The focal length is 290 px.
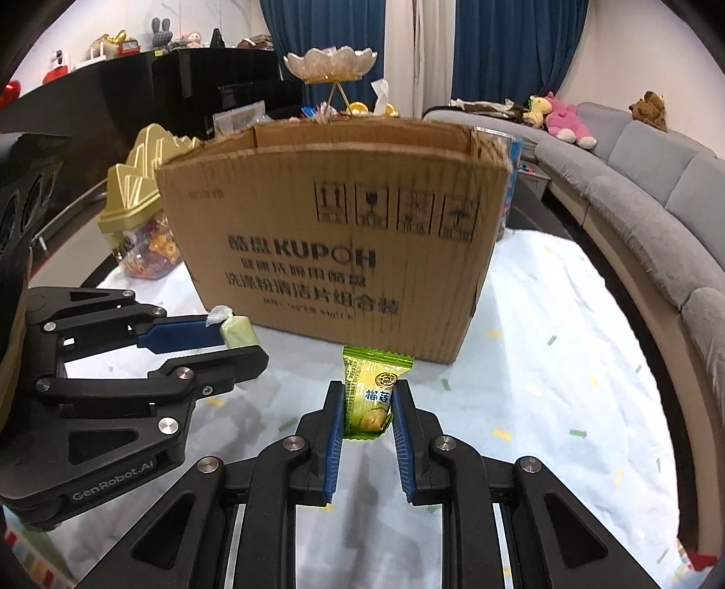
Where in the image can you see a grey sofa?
(642, 188)

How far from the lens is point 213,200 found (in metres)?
0.158

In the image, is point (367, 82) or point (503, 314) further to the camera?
point (367, 82)

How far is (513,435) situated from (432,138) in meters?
0.250

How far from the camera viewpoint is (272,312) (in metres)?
0.219

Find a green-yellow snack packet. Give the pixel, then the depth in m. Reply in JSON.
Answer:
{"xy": [369, 392], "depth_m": 0.112}

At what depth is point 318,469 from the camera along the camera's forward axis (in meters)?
0.069

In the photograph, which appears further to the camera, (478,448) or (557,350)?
(557,350)

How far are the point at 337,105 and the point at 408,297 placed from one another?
259.9cm

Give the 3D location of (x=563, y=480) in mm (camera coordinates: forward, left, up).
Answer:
(125, -135, -123)

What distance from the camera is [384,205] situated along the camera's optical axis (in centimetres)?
13.4

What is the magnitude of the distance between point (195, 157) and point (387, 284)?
0.194 meters

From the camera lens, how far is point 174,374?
3.55 inches

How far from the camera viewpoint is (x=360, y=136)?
0.243 meters

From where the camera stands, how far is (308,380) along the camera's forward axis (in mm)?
200

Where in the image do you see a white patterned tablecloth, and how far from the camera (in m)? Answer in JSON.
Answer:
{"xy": [549, 364], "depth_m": 0.199}

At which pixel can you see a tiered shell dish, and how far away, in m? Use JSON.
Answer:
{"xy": [336, 67], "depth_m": 0.426}

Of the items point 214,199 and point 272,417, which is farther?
point 272,417

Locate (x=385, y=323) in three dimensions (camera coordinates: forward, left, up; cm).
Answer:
(19.1, -1.5, -2.0)

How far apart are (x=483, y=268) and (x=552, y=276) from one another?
0.214 m

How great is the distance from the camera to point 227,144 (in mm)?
228
